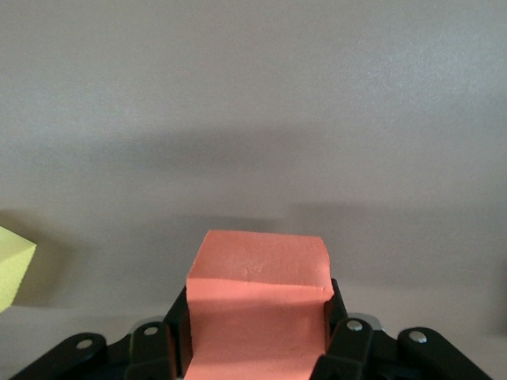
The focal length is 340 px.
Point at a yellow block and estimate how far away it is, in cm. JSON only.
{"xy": [16, 249], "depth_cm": 25.0}
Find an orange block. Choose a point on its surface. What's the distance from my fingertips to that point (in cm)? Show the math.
Where the fingertips would meet: pixel (261, 295), depth: about 16.4 cm
Orange block: pixel (259, 288), depth: about 12.7 cm
Ahead = object depth - fingertip depth = 12.7 - 16.4 = -3.7 cm
Right of the fingertips: about 0.2 cm
Down from the fingertips: about -1.6 cm
Total distance = sqrt(ahead^2 + right^2 + down^2) = sqrt((-3.7)^2 + 0.2^2 + (-1.6)^2) = 4.0 cm
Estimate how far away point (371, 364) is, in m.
0.102
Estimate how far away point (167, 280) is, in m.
0.265
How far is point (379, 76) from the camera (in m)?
0.233
